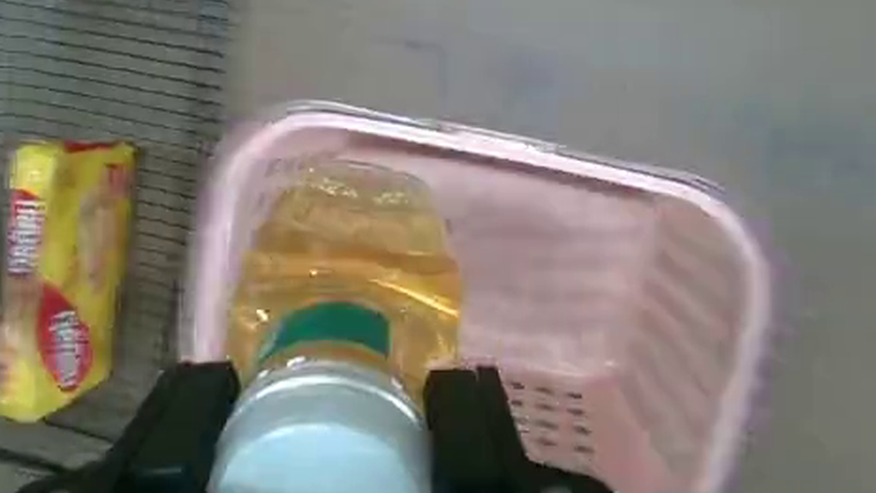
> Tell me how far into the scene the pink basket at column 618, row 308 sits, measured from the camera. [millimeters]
525mm.
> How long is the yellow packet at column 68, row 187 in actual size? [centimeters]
20.0cm.
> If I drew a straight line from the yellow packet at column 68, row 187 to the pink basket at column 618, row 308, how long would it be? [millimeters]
400mm.
